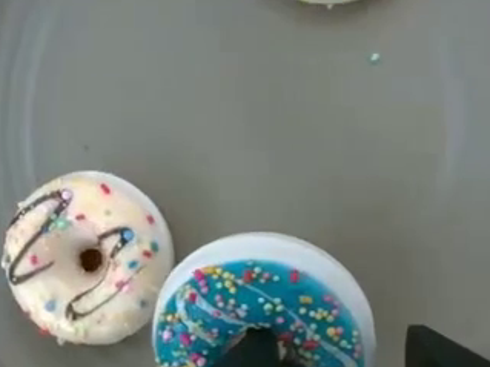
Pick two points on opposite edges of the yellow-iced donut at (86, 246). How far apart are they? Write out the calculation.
Actual size: about 4.8 cm
Edge pixels: (54, 335), (118, 177)
Size in pixels = sqrt((118 - 54)^2 + (335 - 177)^2) = 170 px
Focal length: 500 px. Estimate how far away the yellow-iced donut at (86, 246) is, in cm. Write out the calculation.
Depth = focal length * actual size / size in pixels = 500 * 4.8 / 170 = 14.1 cm
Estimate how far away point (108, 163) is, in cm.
15.0
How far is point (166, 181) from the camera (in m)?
0.146
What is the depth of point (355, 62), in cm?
13.2
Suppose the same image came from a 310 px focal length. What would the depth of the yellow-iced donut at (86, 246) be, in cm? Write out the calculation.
Depth = focal length * actual size / size in pixels = 310 * 4.8 / 170 = 8.8 cm
